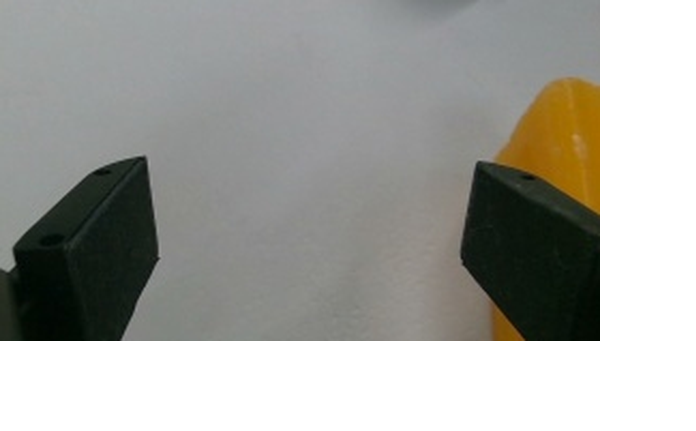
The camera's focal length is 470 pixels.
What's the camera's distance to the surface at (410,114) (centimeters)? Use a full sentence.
From where the picture was taken, the surface at (410,114) is about 22.6 cm away.
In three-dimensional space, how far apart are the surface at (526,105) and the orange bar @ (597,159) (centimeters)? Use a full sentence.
The vector from the surface at (526,105) to the orange bar @ (597,159) has a length of 9.6 cm.
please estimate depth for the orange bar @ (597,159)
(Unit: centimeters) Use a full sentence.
The range from the camera to the orange bar @ (597,159) is 13.7 cm.
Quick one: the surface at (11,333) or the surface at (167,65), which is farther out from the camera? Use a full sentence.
Looking at the surface at (167,65) and the surface at (11,333), the one further back is the surface at (167,65).
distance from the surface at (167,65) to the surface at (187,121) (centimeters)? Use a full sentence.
The surface at (167,65) and the surface at (187,121) sit about 3.8 cm from each other.
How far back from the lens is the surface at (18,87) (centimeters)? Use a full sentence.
The z-distance from the camera to the surface at (18,87) is 23.9 cm.
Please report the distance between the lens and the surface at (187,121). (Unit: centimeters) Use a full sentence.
Seen from the camera, the surface at (187,121) lies at a depth of 22.7 cm.
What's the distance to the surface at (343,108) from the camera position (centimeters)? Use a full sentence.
From the look of it, the surface at (343,108) is 22.9 cm from the camera.
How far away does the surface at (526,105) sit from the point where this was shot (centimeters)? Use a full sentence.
From the look of it, the surface at (526,105) is 22.7 cm from the camera.
